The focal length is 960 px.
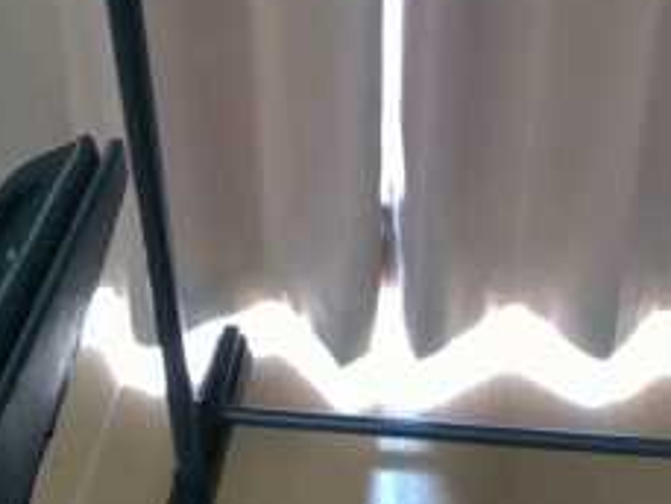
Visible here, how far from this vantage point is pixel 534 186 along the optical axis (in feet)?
2.942

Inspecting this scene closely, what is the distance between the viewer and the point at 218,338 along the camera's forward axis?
1.060m

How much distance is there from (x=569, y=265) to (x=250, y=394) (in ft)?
1.168

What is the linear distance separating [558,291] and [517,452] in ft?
0.545

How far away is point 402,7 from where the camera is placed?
77.5 cm

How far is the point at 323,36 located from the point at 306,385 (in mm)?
389

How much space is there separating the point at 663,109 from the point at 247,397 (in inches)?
20.03

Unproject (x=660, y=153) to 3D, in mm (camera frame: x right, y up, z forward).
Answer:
(290, 89, 843)

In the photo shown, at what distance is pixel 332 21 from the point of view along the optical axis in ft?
2.618

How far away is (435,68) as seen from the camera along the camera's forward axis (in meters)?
0.803

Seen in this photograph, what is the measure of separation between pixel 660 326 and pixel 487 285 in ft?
0.618

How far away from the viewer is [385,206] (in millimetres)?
932

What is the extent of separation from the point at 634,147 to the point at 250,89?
353mm

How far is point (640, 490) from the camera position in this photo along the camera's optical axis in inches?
35.88

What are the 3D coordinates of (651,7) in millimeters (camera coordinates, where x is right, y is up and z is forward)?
(250, 195, 742)

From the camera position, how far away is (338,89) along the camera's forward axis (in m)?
0.836

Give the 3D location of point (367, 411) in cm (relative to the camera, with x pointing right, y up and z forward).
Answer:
(3.4, -16.1, 99.8)

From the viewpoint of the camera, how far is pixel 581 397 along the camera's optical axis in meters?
0.994
